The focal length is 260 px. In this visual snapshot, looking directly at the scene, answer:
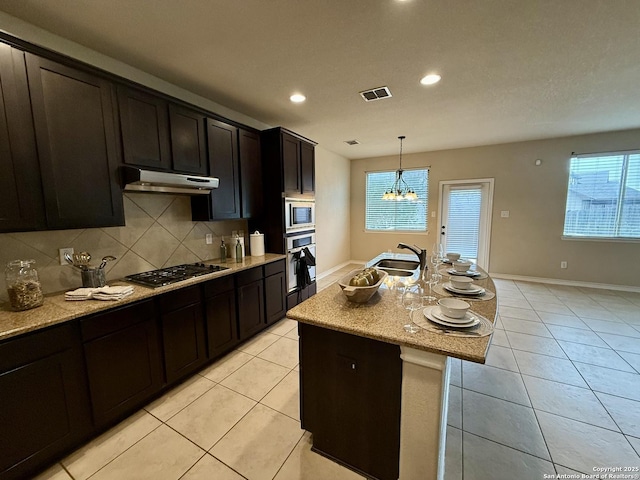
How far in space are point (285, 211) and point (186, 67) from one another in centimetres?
169

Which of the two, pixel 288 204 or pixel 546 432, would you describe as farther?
pixel 288 204

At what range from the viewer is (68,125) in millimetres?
1669

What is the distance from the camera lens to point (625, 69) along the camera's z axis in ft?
7.48

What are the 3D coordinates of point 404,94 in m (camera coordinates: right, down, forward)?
(0.91, -1.56, 2.76)

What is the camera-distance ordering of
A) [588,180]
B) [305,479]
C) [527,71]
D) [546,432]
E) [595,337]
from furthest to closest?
[588,180] > [595,337] > [527,71] > [546,432] > [305,479]

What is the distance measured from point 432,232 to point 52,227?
5.78 meters

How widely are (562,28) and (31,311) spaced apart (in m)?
3.87

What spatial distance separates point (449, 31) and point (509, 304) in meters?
3.69

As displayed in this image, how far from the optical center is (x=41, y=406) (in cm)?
143

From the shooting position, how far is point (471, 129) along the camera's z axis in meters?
4.01

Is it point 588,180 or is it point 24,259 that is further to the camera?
point 588,180

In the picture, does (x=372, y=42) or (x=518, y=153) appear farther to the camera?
(x=518, y=153)

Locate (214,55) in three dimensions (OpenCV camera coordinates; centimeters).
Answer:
(-84, -146, 203)

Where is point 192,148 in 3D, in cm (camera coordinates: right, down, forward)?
(-120, -86, 242)

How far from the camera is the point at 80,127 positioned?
1.72 metres

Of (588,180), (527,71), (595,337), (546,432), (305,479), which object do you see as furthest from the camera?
(588,180)

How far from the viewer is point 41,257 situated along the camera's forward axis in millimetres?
1791

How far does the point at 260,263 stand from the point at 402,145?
12.4 ft

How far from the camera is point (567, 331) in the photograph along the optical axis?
300 cm

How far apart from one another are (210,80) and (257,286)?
212cm

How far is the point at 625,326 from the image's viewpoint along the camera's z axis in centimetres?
308

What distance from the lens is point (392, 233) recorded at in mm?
6066
